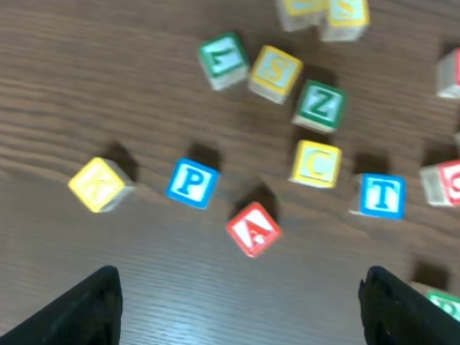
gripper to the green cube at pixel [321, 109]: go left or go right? right
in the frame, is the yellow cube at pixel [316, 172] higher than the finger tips yes
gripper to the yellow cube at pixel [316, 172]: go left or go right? right
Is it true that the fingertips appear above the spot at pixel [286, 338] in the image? yes
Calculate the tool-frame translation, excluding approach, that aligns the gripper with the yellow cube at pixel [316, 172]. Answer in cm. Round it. 6 to the right, 6 down
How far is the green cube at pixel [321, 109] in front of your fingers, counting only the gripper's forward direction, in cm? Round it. 20
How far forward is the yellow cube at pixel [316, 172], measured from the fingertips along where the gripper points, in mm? 171
